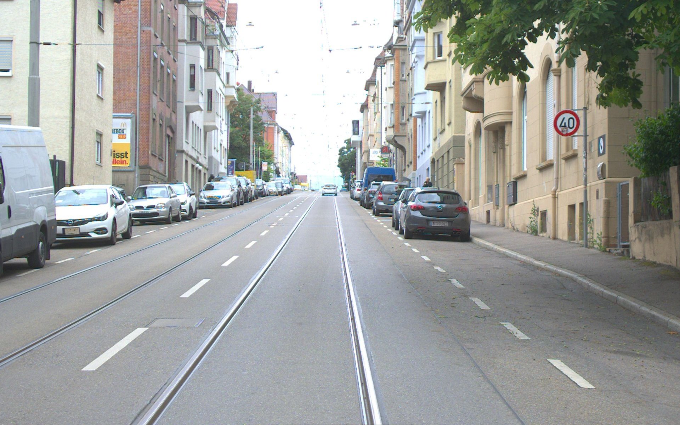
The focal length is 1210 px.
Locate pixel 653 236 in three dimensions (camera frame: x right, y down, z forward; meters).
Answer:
(5.55, 0.49, 21.29)

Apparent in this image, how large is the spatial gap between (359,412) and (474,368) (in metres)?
2.36

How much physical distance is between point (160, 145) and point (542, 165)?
33.7m

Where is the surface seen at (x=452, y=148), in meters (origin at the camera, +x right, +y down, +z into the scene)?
(5.56, -2.85, 58.75)

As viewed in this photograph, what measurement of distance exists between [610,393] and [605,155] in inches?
663

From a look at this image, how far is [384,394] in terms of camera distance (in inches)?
352

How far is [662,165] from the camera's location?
66.6 feet

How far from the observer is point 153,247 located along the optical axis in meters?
26.9

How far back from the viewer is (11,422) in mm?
7734

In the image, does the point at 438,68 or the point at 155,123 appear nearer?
the point at 438,68

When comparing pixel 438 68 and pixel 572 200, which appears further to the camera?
pixel 438 68

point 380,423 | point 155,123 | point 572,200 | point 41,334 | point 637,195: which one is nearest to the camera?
point 380,423

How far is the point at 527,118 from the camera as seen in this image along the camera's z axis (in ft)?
120

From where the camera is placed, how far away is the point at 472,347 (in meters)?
11.8

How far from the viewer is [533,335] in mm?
12849

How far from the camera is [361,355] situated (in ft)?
36.1

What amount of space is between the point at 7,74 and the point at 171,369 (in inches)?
1423

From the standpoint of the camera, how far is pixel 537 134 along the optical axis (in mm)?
36272

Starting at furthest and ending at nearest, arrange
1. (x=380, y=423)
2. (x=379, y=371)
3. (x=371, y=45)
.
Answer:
(x=371, y=45) → (x=379, y=371) → (x=380, y=423)

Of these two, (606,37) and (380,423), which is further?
(606,37)

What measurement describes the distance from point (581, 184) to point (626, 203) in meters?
4.04

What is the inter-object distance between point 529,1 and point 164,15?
53.6 metres

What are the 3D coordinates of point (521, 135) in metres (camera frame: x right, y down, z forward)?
(5.64, -2.23, 37.35)
